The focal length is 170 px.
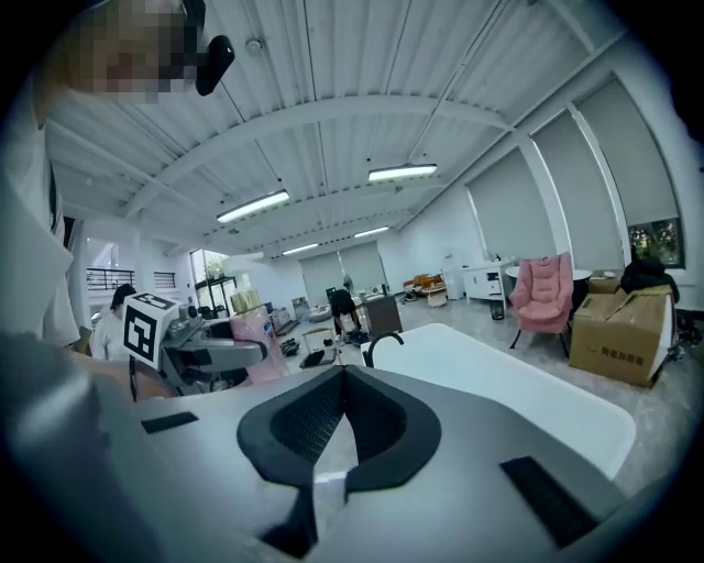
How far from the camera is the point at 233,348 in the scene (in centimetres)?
14.1

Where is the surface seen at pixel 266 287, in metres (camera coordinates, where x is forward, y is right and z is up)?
(5.544, -3.054, -0.197)

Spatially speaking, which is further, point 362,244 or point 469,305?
point 362,244

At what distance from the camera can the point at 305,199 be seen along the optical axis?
9.771ft

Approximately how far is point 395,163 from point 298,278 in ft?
14.813

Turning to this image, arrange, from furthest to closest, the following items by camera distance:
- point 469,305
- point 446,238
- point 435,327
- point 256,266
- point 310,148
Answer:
point 256,266
point 446,238
point 469,305
point 310,148
point 435,327

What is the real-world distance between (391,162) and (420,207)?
246.3cm

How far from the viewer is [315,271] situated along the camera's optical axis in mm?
5575

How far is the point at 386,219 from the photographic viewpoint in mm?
4896

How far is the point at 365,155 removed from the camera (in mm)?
2146

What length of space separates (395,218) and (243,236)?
14.191 ft

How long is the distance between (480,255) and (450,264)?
2.473 feet

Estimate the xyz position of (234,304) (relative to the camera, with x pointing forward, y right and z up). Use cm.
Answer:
(16.9, -13.6, -2.6)

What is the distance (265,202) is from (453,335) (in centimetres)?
278.5

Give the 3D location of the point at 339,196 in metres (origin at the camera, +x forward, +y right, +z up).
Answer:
(3.036, -0.253, 1.685)

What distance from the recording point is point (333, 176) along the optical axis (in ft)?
8.228

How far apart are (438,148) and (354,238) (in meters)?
3.641

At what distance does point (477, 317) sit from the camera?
95.40 inches

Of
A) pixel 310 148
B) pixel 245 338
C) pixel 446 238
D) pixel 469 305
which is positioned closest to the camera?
pixel 245 338

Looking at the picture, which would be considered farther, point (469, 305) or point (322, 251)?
point (322, 251)

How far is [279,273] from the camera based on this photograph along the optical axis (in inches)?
217.20

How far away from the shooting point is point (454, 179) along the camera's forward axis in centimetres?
310.2
